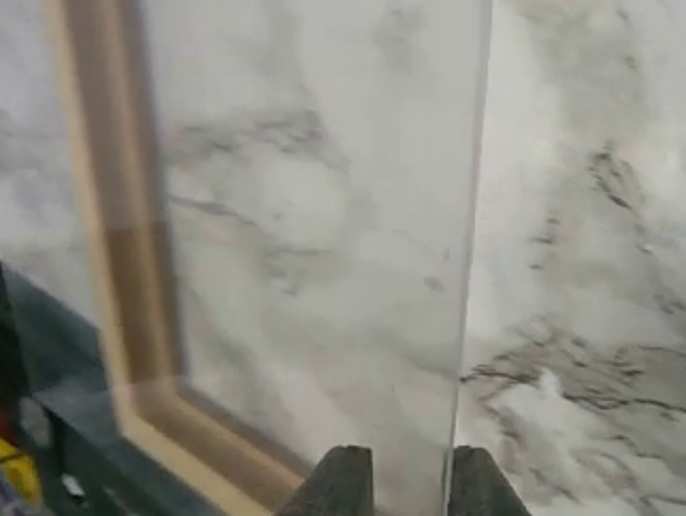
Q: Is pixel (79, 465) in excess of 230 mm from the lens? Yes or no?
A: yes
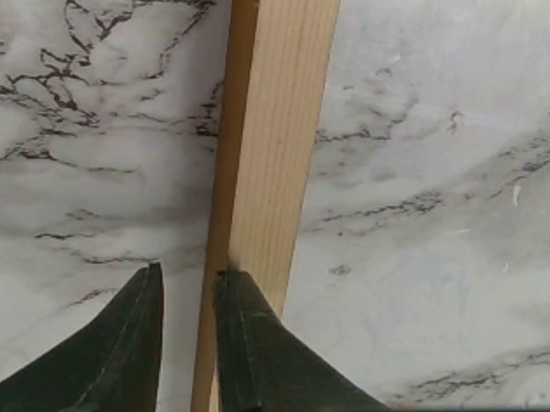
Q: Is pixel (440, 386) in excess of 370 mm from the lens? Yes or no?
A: no
